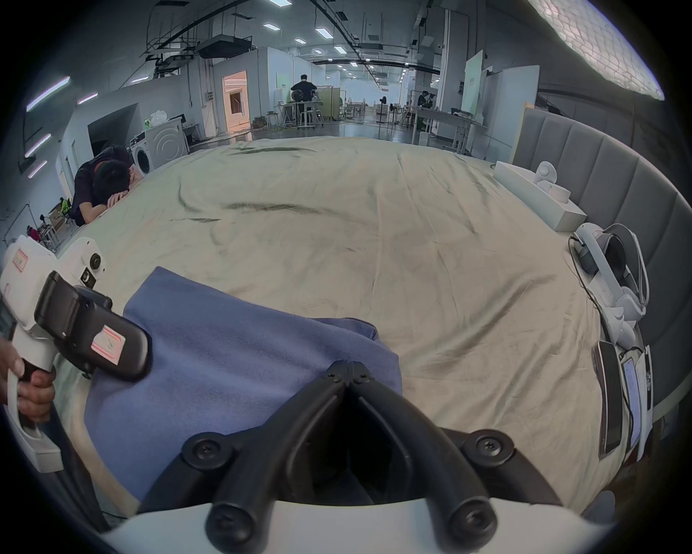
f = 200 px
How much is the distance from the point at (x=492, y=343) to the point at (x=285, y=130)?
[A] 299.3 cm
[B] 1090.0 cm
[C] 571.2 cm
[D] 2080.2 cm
[C] 571.2 cm
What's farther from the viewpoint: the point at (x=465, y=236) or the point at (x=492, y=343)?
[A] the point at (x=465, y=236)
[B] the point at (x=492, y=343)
[A] the point at (x=465, y=236)
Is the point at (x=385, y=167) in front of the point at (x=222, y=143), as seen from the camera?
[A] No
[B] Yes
[B] Yes
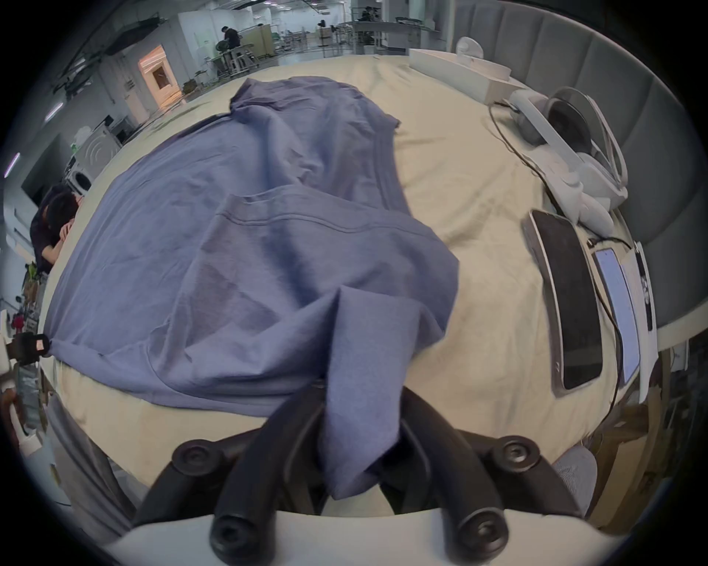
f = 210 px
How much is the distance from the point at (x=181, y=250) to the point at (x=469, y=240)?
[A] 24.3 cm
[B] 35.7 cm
[A] 24.3 cm
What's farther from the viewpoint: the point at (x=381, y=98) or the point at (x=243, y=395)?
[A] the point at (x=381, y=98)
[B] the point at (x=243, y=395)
[A] the point at (x=381, y=98)
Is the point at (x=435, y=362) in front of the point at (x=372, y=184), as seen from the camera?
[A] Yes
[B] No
[A] Yes
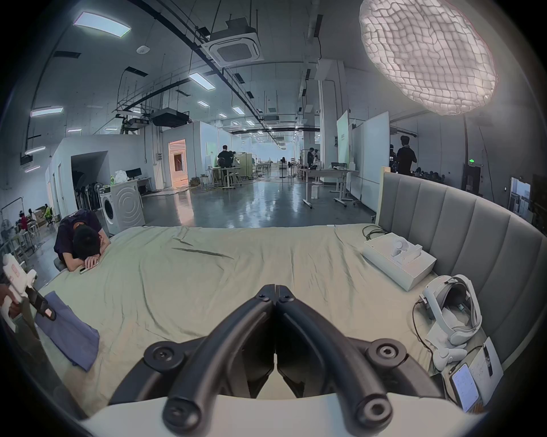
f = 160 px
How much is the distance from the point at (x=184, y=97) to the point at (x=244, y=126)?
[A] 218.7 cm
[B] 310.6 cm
[B] 310.6 cm
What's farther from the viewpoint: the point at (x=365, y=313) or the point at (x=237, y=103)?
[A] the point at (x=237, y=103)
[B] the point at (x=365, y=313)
[A] the point at (x=237, y=103)
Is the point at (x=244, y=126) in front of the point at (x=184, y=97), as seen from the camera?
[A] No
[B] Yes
[A] No
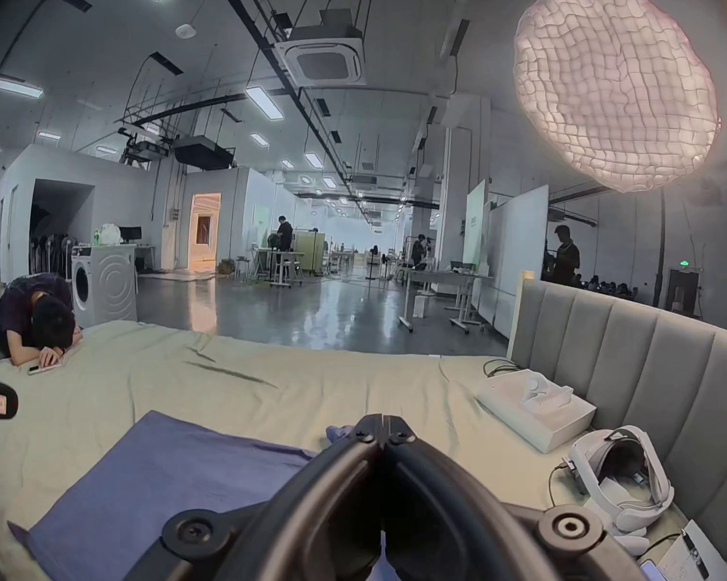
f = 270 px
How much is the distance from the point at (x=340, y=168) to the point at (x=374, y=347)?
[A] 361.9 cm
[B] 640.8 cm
[B] 640.8 cm
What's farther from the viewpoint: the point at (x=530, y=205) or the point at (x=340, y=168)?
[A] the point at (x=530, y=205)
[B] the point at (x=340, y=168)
[B] the point at (x=340, y=168)
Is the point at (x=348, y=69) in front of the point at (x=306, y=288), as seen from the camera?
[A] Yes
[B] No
[A] Yes
